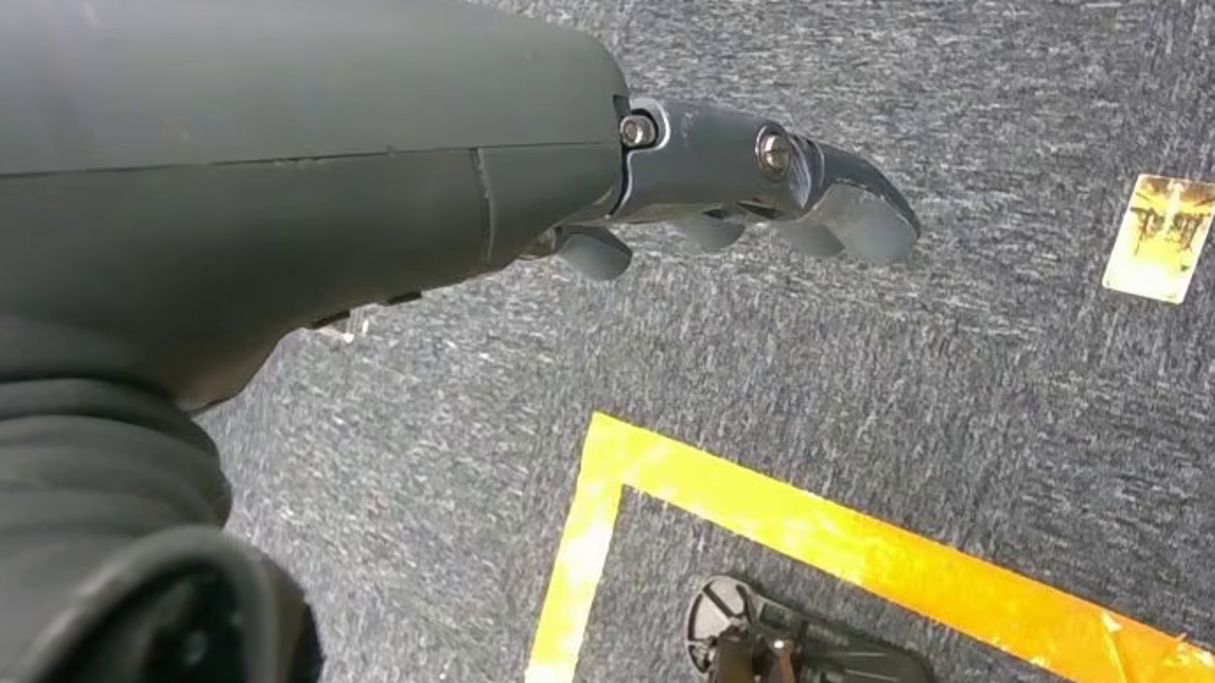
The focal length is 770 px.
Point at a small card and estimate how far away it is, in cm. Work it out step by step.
Pixel: (1164, 238)
Endpoints: (1141, 297), (1181, 178)
Apparent size = √((1181 - 1141)² + (297 - 178)²) = 126 px
Physical size ≈ 8.2 cm
Distance = focal length × physical size / apparent size = 770 × 8.2 / 126 = 50.1 cm
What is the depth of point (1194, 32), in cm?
50.3
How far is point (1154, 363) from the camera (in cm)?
50.9
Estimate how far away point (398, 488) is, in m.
0.814
